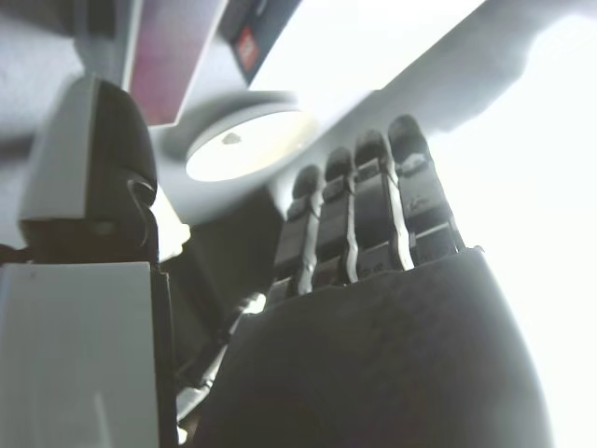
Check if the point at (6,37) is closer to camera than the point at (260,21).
yes
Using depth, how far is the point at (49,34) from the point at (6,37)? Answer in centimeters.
2.1
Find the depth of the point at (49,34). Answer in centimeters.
17.3
